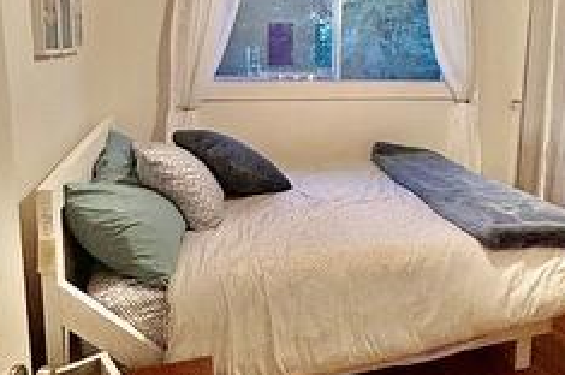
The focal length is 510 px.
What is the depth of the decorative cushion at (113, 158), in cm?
218.0
